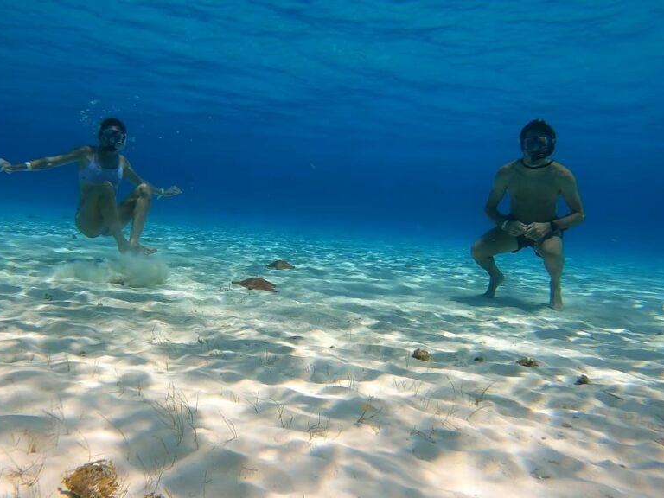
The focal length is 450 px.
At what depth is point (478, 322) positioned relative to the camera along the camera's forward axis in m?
6.03

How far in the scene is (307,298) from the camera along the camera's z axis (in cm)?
664

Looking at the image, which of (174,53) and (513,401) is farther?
(174,53)

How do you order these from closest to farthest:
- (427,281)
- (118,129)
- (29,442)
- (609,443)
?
(29,442), (609,443), (118,129), (427,281)

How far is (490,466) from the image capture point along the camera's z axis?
2.43 meters

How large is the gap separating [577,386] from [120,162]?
722 centimetres

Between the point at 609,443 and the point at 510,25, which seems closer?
the point at 609,443

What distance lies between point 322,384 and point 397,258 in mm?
11979

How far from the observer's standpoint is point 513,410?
10.6 ft

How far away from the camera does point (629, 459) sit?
105 inches

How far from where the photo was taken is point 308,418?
2.77 metres

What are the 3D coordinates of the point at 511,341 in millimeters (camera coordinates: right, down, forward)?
(1978, 1036, 5158)

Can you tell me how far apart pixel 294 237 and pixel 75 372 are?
20.4 metres

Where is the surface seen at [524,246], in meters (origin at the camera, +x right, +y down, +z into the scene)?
(3.17, -0.03, 7.74)

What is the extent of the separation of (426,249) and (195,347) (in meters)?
19.9

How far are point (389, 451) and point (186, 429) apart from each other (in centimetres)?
113

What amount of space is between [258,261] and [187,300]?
4.97 m

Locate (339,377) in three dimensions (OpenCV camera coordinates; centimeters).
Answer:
(5, 101, 355)

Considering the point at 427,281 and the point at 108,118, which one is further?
the point at 427,281

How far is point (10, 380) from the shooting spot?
2772mm

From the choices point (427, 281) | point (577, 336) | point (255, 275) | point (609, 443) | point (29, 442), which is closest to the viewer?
point (29, 442)

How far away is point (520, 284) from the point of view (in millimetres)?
10754

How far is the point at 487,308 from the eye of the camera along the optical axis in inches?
278
